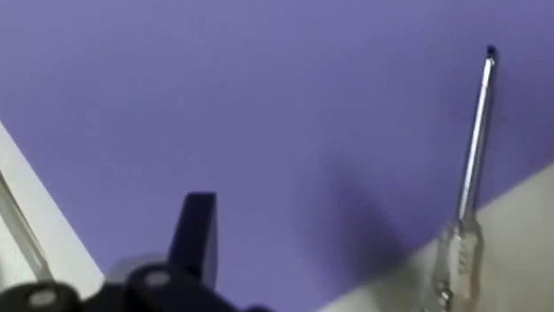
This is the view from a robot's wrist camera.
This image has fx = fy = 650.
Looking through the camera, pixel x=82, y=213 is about 26.7 cm away.
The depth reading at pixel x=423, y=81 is 24.4 cm.
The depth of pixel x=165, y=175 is 26.1 cm.
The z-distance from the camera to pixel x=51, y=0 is 26.4 cm.
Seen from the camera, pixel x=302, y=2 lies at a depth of 24.9 cm.
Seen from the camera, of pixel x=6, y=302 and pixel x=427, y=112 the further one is pixel x=427, y=112.
